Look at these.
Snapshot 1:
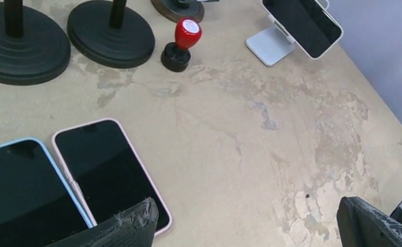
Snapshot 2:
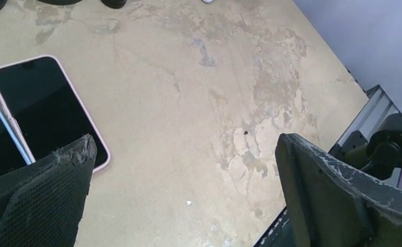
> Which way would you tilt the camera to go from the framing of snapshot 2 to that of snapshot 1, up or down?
up
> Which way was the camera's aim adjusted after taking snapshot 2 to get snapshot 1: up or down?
up
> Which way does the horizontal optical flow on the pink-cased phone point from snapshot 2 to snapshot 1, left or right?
right
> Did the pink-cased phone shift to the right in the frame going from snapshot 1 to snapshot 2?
no
